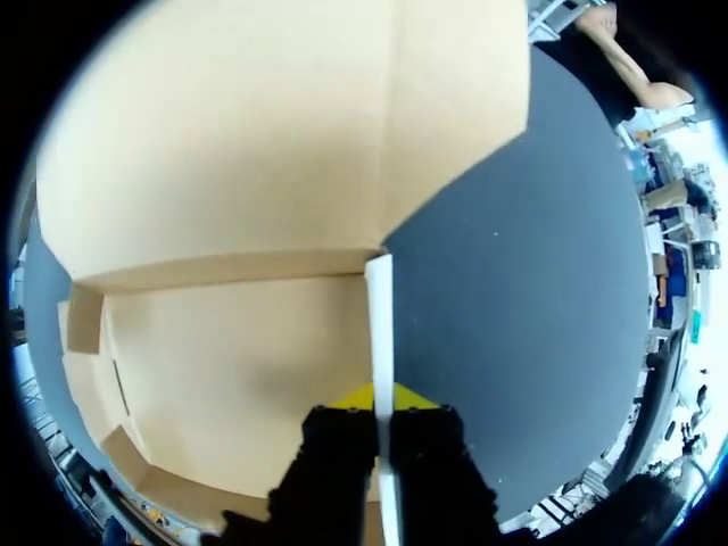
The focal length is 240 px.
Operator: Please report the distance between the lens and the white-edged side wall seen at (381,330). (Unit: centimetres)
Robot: Approximately 7.3 centimetres.
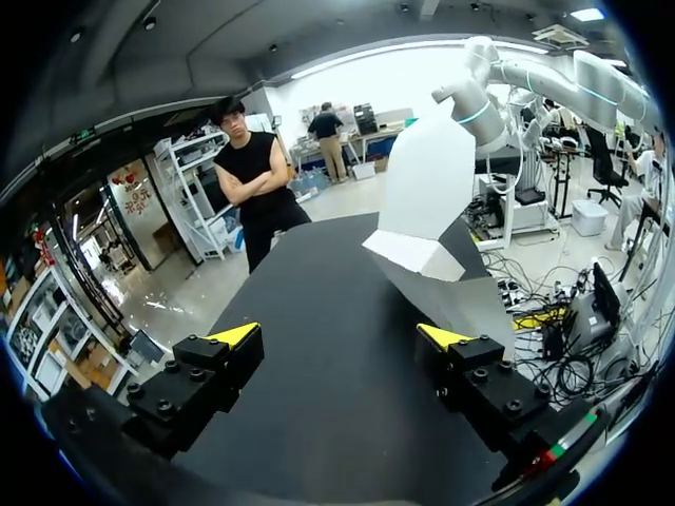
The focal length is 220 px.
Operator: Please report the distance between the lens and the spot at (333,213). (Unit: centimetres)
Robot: Approximately 303.9 centimetres.
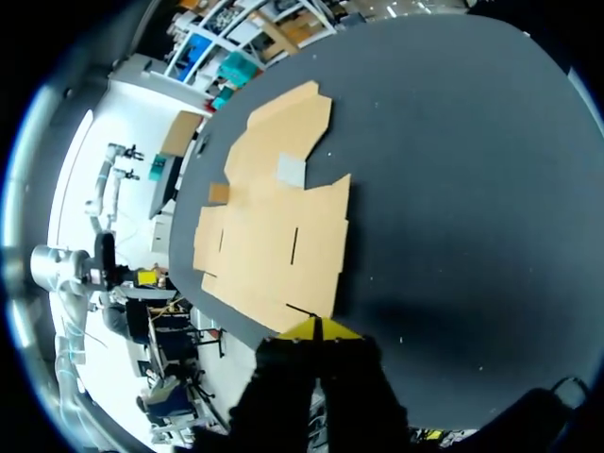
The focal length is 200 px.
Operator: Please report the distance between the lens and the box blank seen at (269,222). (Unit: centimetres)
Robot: Approximately 26.8 centimetres.
